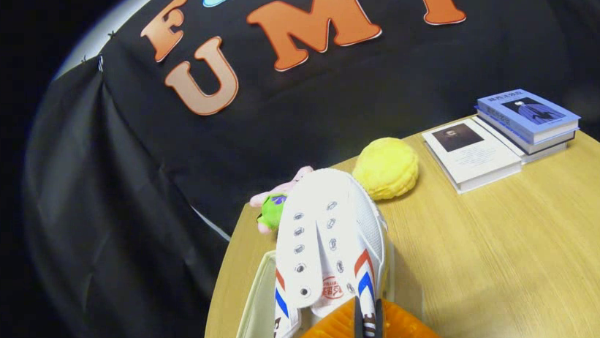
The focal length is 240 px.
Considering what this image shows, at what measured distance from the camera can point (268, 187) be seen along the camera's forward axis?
989 millimetres

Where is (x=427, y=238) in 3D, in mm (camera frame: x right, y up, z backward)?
(218, -137, -358)

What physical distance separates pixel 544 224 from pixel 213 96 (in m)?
1.012

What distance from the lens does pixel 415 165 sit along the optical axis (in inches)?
17.96

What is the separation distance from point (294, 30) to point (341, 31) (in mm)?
146

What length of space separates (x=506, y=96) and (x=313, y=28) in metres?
0.608

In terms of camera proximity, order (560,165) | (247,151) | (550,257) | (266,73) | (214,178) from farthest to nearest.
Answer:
1. (214,178)
2. (247,151)
3. (266,73)
4. (560,165)
5. (550,257)

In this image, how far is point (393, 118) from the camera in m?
0.735

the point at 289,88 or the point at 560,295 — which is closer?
the point at 560,295

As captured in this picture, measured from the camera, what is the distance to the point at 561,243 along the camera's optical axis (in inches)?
6.97

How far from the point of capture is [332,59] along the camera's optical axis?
0.674m

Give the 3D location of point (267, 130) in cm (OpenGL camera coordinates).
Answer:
(-12.2, 15.7, -85.1)

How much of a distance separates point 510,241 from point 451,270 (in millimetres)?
116

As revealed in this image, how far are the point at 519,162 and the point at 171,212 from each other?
47.26 inches

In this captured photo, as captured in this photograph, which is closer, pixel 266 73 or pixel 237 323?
pixel 237 323

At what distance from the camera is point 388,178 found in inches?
17.73

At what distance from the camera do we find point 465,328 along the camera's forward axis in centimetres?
18.5

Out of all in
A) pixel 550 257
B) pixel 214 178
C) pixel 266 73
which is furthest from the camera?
pixel 214 178

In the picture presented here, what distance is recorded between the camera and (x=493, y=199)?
13.35 inches

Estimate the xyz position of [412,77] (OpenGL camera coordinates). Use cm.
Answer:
(32.4, 34.5, -64.6)

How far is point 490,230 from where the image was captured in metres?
0.290

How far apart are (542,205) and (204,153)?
3.560 ft

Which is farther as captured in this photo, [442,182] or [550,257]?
[442,182]
